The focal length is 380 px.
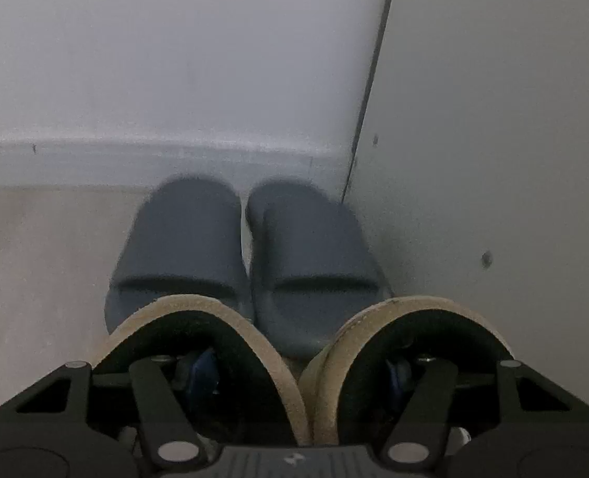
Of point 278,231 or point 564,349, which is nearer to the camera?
point 564,349

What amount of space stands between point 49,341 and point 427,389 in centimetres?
29.7

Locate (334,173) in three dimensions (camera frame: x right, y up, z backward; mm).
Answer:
(54, 89, -524)

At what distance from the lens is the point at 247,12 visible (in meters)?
0.396

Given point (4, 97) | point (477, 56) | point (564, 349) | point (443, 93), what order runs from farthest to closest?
point (4, 97), point (443, 93), point (477, 56), point (564, 349)

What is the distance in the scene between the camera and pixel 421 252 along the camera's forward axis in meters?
0.308

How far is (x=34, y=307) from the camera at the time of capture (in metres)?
0.283

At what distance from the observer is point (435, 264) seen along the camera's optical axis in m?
0.285

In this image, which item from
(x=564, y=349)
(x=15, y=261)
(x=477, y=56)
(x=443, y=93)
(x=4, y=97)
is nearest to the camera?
(x=564, y=349)

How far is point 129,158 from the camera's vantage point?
463 mm

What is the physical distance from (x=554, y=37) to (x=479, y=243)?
138 millimetres

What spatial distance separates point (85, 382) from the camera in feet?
0.235

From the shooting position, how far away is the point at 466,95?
243 mm

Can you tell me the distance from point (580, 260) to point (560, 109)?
7.8 cm

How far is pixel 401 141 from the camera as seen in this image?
0.346m

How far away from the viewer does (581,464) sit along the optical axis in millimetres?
42

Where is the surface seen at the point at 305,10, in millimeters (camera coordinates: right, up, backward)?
(14, 268, -403)

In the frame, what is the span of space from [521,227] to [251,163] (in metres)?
0.366

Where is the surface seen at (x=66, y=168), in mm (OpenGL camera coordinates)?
(-302, 95, -450)

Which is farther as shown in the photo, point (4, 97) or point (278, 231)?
point (4, 97)

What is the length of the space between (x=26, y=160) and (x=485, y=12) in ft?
1.773

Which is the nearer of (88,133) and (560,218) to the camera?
(560,218)

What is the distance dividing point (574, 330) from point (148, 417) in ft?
0.612
